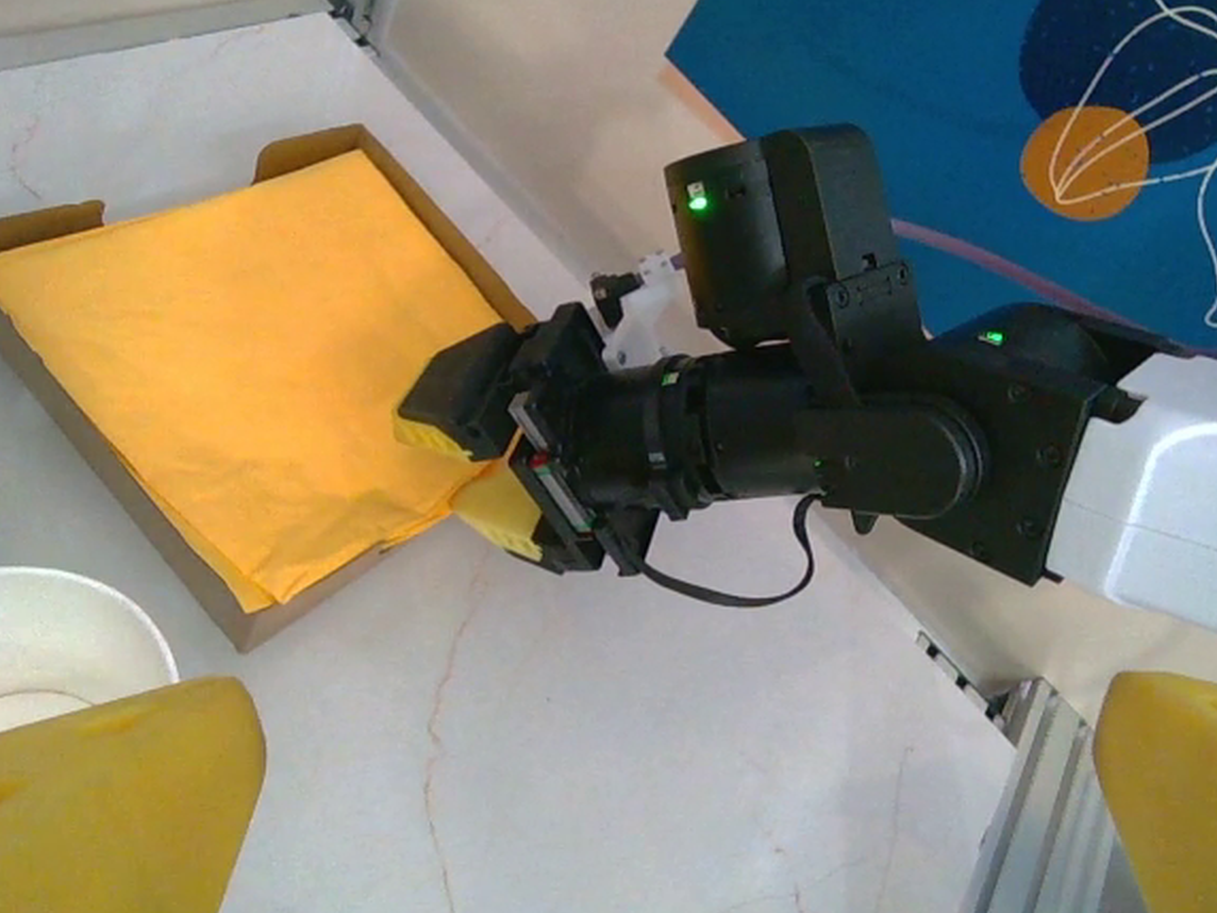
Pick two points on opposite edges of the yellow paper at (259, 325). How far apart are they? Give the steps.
Actual size ≈ 19.9 cm
Opposite edges: (169, 213), (423, 527)
Size in the image = √((423 - 169)² + (527 - 213)²) = 404 px
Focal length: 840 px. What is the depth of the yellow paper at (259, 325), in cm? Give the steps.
Distance = focal length · actual size / size in the image = 840 · 19.9 / 404 = 41.4 cm
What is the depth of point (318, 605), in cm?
39.0
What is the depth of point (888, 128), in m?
0.483
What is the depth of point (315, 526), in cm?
36.0
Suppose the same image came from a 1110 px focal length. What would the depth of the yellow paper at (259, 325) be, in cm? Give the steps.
Distance = focal length · actual size / size in the image = 1110 · 19.9 / 404 = 54.7 cm
